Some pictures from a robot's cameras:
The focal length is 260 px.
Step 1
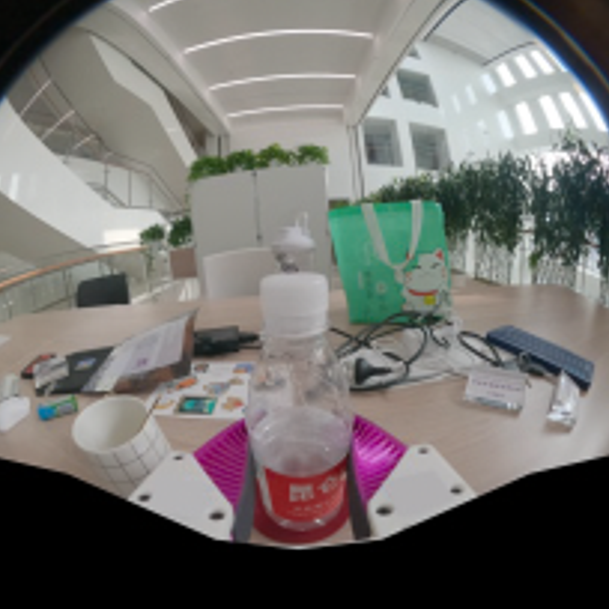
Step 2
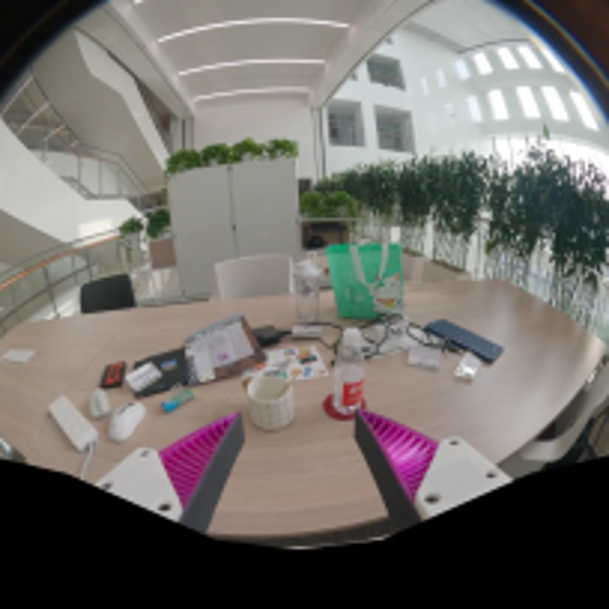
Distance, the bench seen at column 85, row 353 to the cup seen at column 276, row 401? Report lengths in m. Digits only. 0.793
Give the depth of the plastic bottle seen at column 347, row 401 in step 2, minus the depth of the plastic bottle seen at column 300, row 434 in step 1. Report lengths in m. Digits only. 0.365
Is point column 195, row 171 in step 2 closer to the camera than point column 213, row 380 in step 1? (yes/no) no
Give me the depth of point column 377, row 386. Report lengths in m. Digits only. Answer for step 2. 0.558
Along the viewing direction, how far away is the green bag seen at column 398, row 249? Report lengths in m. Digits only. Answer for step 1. 0.485
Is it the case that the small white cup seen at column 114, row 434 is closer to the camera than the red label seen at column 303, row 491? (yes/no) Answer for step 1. no
